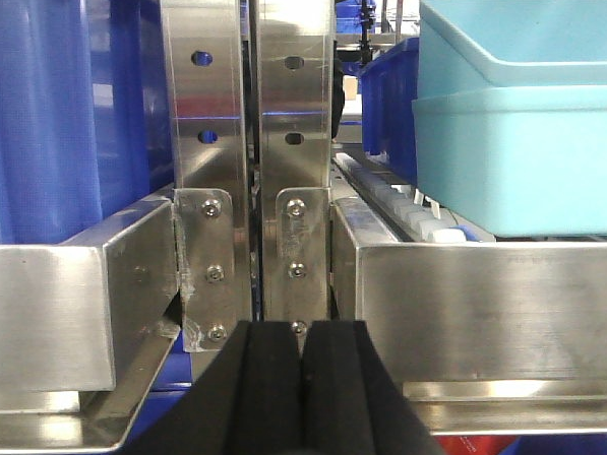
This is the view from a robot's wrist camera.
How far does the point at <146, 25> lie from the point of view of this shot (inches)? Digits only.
14.2

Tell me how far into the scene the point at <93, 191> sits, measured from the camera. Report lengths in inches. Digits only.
11.6

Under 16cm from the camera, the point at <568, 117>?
No.

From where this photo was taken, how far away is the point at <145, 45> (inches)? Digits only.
14.4

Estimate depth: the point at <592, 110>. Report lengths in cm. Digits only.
30.7

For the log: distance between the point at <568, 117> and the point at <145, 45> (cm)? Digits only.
29.0

